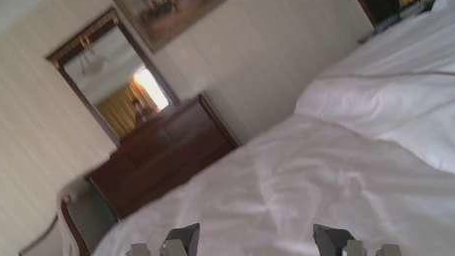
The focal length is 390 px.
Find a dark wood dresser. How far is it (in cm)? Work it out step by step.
Position in the image: (157, 159)
Edge pixels: (102, 195), (217, 117)
Size in pixels = sqrt((217 - 102)**2 + (195 - 117)**2) = 139 px
Actual size ~ 113.8 cm
Depth = focal length * actual size / size in pixels = 390 * 113.8 / 139 = 319.3 cm
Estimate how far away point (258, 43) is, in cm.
342.7
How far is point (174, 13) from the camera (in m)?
3.35
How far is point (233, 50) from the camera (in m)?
3.43
